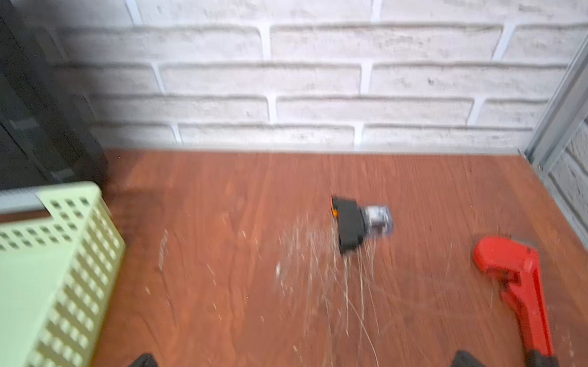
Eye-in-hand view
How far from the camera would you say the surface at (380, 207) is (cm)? 36.1 cm
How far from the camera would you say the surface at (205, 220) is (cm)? 37.3 cm
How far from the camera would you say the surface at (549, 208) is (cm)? 35.2 cm
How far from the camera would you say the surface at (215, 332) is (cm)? 27.8 cm
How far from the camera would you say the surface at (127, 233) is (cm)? 36.9 cm
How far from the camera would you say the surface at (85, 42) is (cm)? 43.5 cm
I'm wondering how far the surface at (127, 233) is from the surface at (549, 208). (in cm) 51.6 cm
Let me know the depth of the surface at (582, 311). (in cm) 26.6 cm
